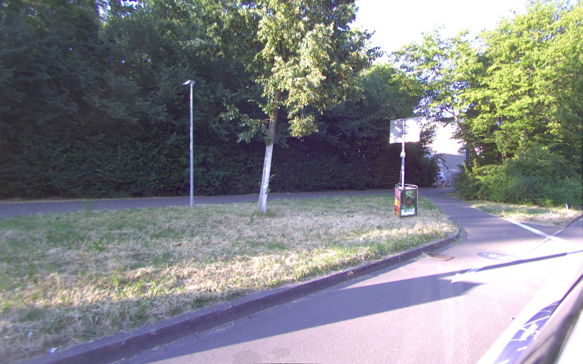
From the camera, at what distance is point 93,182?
543 inches

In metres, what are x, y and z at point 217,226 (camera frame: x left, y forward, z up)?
(1.64, 7.05, -1.07)

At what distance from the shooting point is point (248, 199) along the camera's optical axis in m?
13.4

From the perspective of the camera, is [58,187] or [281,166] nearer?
[58,187]

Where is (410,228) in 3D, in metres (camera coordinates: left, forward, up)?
(-3.06, 7.52, -1.20)

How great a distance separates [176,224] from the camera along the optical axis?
692 cm

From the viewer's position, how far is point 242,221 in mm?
7700

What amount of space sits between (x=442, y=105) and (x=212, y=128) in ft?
53.5

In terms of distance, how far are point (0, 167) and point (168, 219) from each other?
29.5ft

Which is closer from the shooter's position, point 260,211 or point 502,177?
point 260,211

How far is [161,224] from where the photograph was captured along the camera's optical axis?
6.85m

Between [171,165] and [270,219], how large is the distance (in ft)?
30.1

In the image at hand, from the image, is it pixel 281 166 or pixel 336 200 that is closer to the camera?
pixel 336 200

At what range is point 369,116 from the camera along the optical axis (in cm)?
2322

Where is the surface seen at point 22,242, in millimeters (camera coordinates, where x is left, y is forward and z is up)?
(4272, 4853, -997)

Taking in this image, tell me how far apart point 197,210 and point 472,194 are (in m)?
16.7

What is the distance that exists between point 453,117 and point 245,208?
63.6ft

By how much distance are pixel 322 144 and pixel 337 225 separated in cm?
1454

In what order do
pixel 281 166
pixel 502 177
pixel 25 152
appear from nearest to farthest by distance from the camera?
pixel 25 152 < pixel 502 177 < pixel 281 166

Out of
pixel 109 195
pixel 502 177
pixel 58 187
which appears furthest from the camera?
pixel 502 177

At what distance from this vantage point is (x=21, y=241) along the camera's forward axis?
4.89 metres

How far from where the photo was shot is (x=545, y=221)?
33.1 ft

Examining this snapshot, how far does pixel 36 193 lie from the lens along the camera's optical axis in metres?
12.5
